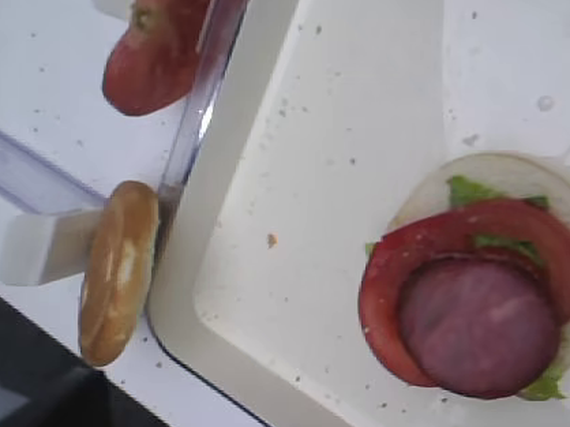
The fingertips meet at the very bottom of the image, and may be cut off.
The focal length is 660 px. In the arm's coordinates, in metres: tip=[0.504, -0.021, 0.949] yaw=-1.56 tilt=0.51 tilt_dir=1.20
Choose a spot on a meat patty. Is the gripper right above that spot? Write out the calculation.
Meat patty: at (477, 326)
Spot straight below the gripper: (523, 261)
Offset right in the image ≈ -0.013 m
Offset up in the image ≈ -0.025 m
Image right, in the arm's axes = (cos(yaw), sin(yaw)) = (cos(-1.56), sin(-1.56)) = (0.011, -1.000)
Image up, in the arm's axes = (-sin(yaw), cos(yaw)) = (1.000, 0.011)
Move = offset right × image right + offset up × image up = -0.013 × (0.011, -1.000) + (-0.025) × (1.000, 0.011) = (-0.025, 0.013) m
New position = tip + move = (0.504, -0.021) + (-0.025, 0.013) = (0.479, -0.008) m
Distance to move = √((-0.025)² + 0.013²) = 0.028 m
Lined up (within 0.02 m)? 0.028 ≥ 0.02, so no
